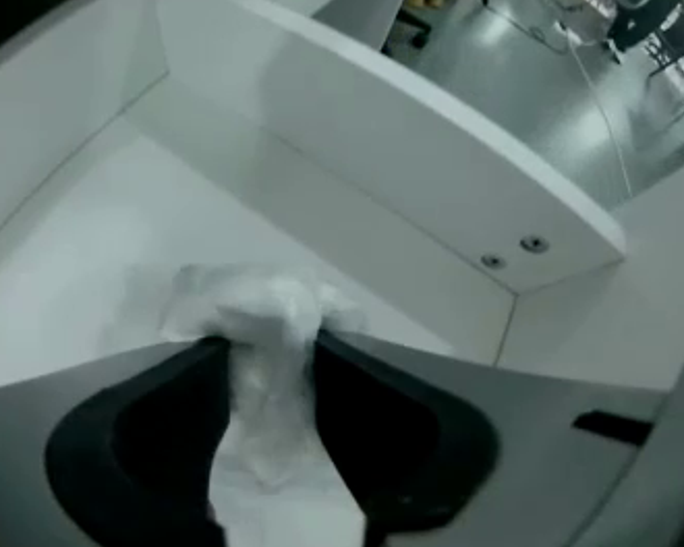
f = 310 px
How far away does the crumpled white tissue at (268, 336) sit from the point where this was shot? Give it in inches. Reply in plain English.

Measured from the camera, the crumpled white tissue at (268, 336) is 3.9 inches away.

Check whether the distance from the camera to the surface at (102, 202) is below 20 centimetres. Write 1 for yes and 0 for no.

1

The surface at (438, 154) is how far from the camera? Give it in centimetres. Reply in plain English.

The surface at (438, 154) has a depth from the camera of 13.7 centimetres.

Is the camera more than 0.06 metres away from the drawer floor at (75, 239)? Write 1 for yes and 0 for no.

1

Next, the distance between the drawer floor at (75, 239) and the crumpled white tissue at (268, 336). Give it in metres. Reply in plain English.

As the crow flies, the drawer floor at (75, 239) to the crumpled white tissue at (268, 336) is 0.125 metres.

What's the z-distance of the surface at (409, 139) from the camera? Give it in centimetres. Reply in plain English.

The surface at (409, 139) sits 13.7 centimetres from the camera.

